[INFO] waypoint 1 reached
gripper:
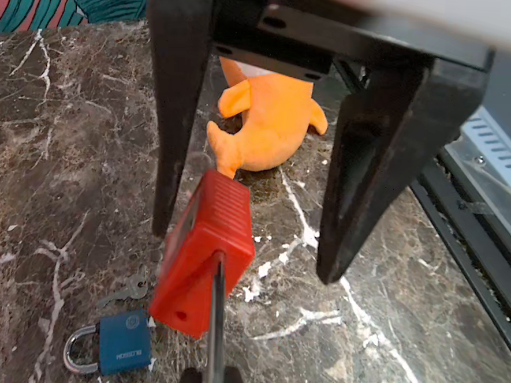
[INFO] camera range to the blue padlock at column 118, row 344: 10.8 in.
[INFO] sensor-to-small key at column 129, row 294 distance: 12.2 in.
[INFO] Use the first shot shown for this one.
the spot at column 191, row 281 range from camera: 4.9 in.
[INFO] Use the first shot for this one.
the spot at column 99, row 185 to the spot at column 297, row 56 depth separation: 8.7 in.
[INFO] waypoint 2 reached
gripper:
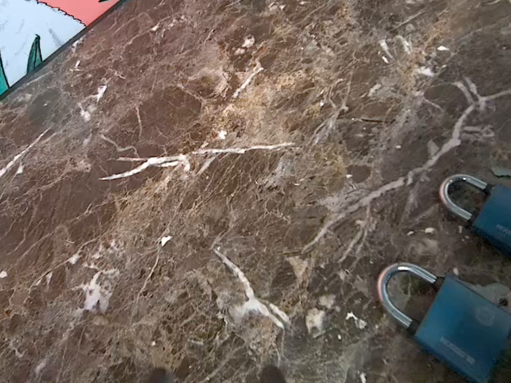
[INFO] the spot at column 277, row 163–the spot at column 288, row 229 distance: 2.2 in.
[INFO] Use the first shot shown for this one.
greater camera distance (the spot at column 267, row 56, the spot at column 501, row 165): The spot at column 501, row 165.
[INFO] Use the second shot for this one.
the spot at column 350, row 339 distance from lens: 10.3 in.
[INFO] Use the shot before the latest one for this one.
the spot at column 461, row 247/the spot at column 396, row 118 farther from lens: The spot at column 461, row 247.
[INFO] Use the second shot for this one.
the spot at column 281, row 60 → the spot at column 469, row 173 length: 7.2 in.
